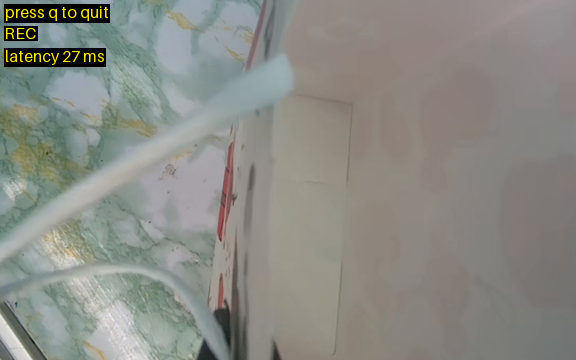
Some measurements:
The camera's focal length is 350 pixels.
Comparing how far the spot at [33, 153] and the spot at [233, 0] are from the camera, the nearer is the spot at [33, 153].
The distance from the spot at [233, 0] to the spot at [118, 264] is 0.240 m.
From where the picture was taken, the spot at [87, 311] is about 0.277 m away.
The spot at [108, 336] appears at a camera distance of 0.282 m.
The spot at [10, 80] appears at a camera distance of 0.254 m.
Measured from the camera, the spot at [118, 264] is 0.282 m away.
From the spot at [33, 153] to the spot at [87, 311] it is 0.129 m.
